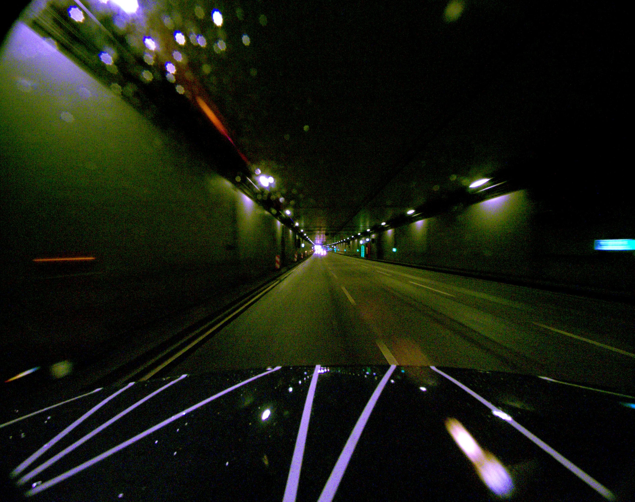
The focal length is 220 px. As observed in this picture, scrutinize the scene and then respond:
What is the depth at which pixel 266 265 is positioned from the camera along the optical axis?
48.7ft

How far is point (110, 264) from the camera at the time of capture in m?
3.77

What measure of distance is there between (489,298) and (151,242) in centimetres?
1045

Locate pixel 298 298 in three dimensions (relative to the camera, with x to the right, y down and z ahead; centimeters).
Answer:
(-74, 161, 802)

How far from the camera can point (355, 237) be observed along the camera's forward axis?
166ft

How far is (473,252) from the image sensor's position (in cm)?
1294

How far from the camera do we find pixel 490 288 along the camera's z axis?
984cm

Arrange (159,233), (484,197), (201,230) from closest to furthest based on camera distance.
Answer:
(159,233) → (201,230) → (484,197)

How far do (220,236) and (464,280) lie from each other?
12.4 m

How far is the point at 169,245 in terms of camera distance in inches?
207

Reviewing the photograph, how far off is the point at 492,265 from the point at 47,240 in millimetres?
15209

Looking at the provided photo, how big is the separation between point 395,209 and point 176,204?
15678 mm

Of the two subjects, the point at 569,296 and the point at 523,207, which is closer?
the point at 569,296

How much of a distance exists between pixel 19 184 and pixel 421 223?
70.0ft

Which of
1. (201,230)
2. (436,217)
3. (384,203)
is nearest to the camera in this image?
(201,230)

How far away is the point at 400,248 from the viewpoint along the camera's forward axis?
24.9 m

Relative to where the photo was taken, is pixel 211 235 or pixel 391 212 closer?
pixel 211 235

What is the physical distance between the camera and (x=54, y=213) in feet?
9.74

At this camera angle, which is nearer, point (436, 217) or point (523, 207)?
point (523, 207)

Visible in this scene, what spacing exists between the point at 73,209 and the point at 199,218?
3.30 metres

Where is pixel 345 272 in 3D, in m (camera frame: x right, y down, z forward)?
(2.12, 1.57, 18.05)

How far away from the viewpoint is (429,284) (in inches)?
453

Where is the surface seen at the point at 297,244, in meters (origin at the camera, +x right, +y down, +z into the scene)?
(-3.41, -1.50, 35.64)
